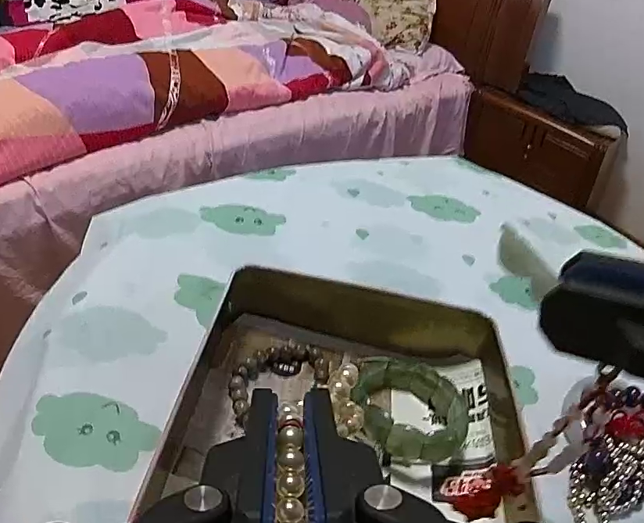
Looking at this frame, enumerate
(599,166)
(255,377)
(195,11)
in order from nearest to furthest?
1. (255,377)
2. (195,11)
3. (599,166)

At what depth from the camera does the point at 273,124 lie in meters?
1.025

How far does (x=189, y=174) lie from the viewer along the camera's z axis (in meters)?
0.866

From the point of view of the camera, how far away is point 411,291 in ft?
1.102

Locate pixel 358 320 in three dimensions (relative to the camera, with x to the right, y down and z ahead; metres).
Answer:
(0.021, 0.033, 0.271)

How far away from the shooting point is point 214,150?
2.966 feet

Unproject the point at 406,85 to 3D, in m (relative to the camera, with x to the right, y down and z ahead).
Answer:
(0.275, -0.558, 1.445)

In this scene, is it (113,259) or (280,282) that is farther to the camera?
(113,259)

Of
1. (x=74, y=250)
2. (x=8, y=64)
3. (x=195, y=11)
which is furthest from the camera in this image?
(x=195, y=11)

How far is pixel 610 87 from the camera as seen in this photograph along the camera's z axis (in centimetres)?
155.8

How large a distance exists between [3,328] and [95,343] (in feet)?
1.911

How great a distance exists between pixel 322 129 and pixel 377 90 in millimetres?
342

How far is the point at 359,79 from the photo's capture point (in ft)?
4.279

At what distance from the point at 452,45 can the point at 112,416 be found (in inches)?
72.69

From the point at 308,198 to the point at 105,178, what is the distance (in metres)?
0.490

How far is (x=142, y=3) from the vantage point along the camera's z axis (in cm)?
112.6

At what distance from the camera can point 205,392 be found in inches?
9.02

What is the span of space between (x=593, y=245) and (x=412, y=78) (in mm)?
1225

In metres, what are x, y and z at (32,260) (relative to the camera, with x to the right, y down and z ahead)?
(-0.460, -0.005, 0.669)

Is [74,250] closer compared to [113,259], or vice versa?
[113,259]

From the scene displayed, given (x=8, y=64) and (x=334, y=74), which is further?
(x=334, y=74)

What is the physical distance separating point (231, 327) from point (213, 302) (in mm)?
28

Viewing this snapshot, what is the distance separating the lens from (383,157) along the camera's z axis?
132.9cm
